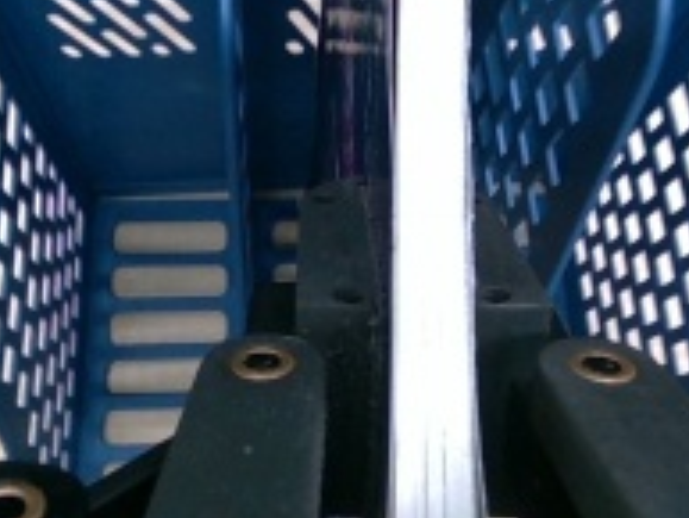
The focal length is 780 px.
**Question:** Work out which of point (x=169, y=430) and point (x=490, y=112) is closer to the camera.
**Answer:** Point (x=490, y=112)

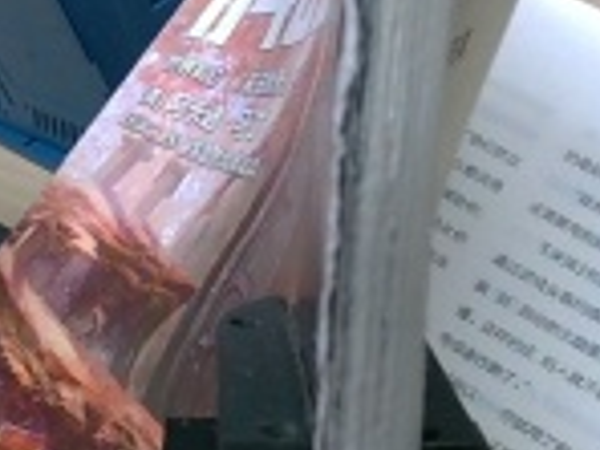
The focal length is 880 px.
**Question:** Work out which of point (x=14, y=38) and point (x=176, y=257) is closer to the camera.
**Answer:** Point (x=176, y=257)

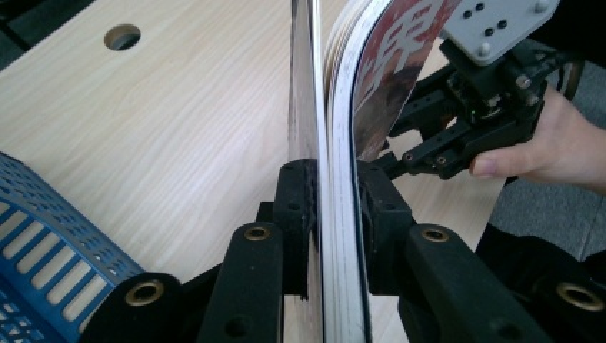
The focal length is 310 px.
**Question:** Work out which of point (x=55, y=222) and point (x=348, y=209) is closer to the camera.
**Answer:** Point (x=348, y=209)

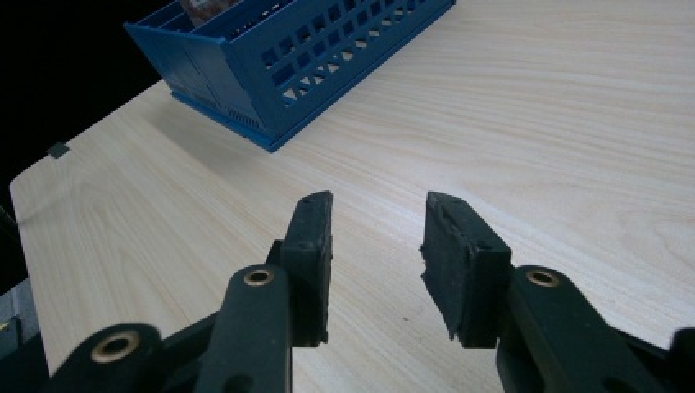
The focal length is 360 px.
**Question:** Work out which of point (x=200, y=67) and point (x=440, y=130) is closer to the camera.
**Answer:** Point (x=440, y=130)

